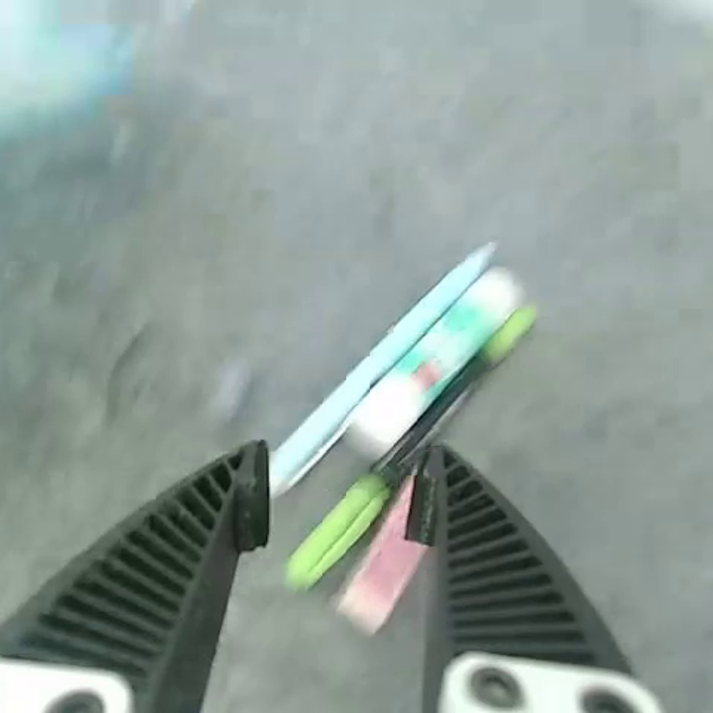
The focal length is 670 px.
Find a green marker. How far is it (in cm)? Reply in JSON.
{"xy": [336, 542], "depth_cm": 22.8}
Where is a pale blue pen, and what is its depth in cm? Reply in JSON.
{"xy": [381, 364], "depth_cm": 25.0}
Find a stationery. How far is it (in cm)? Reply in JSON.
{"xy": [419, 386], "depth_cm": 24.1}
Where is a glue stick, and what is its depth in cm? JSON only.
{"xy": [441, 358], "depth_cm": 24.7}
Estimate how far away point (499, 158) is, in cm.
30.1
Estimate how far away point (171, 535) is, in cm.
10.4
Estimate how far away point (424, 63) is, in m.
0.313
